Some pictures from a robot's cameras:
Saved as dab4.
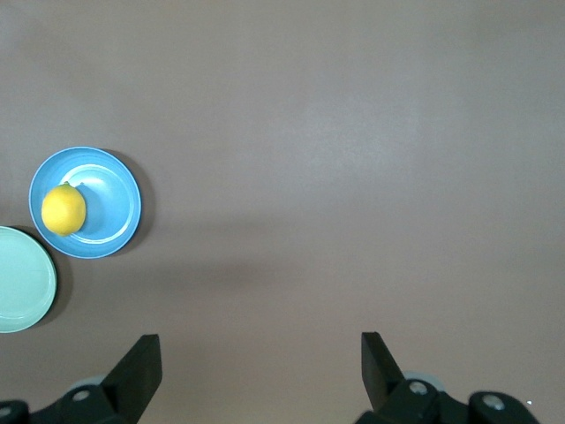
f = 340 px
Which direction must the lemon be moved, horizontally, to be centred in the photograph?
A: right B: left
A: right
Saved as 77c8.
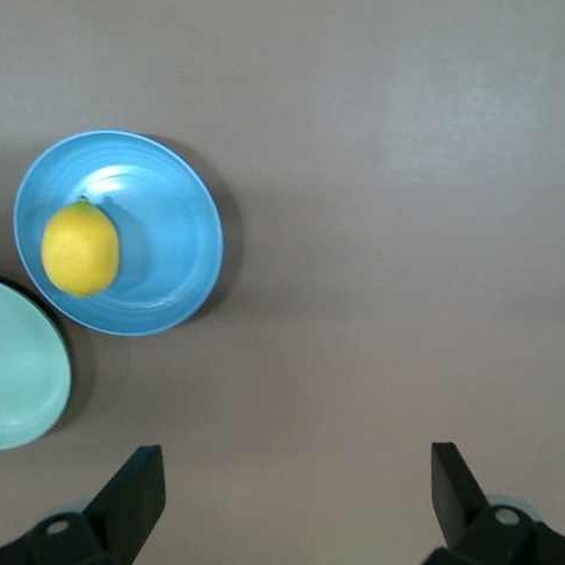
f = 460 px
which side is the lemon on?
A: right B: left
B: left
